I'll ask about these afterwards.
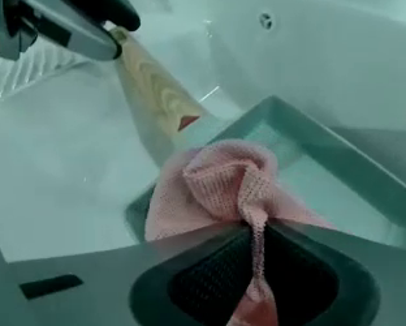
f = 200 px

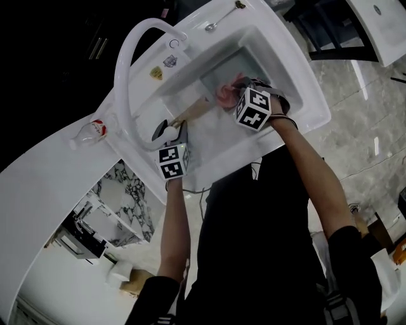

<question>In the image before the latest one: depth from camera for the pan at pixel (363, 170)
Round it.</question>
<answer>0.14 m.</answer>
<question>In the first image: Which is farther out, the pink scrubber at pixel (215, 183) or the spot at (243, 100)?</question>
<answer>The spot at (243, 100).</answer>
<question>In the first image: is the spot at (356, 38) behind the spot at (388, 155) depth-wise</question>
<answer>No.</answer>
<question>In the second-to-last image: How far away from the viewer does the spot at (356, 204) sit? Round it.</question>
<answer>0.14 m.</answer>
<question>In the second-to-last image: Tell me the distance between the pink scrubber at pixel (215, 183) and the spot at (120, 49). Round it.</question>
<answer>0.17 m.</answer>
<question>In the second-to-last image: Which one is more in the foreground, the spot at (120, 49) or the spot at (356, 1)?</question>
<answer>The spot at (356, 1).</answer>
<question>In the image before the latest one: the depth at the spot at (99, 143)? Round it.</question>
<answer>0.24 m.</answer>
